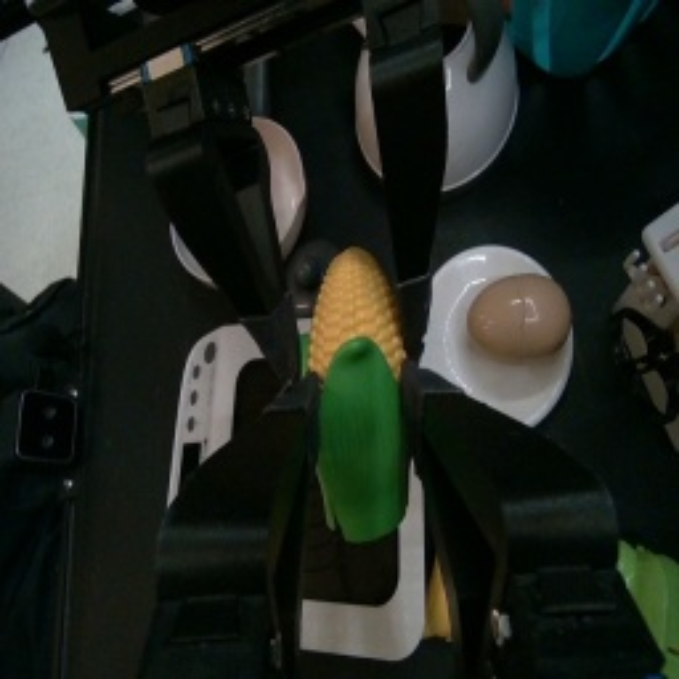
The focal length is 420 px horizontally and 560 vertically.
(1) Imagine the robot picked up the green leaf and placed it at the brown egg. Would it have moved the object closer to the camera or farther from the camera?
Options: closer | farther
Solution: farther
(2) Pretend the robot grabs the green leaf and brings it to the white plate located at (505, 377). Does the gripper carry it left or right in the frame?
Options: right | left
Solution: right
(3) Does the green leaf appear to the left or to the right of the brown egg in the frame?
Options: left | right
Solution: left
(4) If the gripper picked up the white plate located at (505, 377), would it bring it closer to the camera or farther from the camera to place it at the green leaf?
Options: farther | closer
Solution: closer
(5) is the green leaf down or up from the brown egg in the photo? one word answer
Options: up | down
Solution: down
